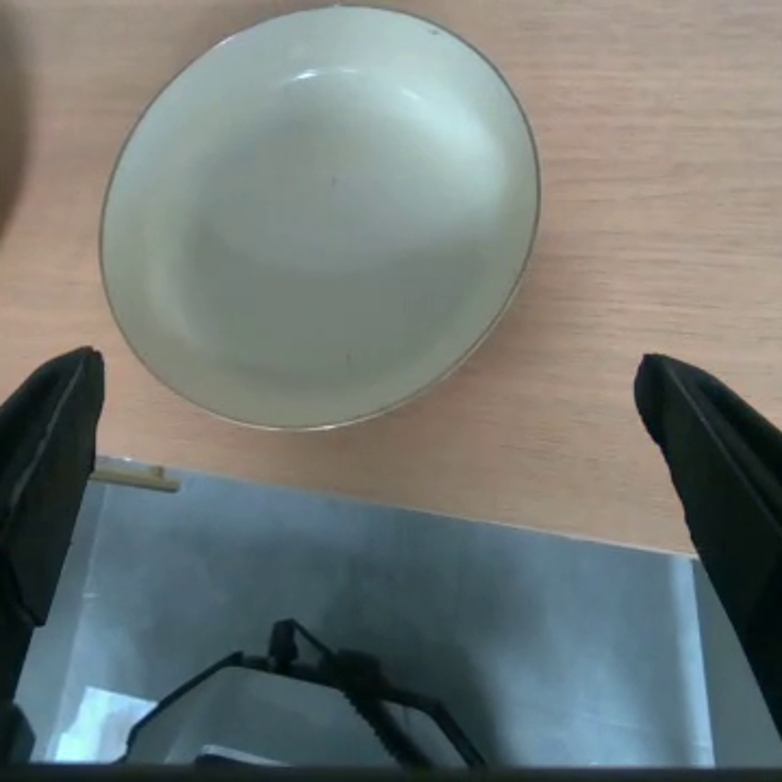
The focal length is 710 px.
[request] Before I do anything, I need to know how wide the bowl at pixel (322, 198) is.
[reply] approx. 15.8 centimetres
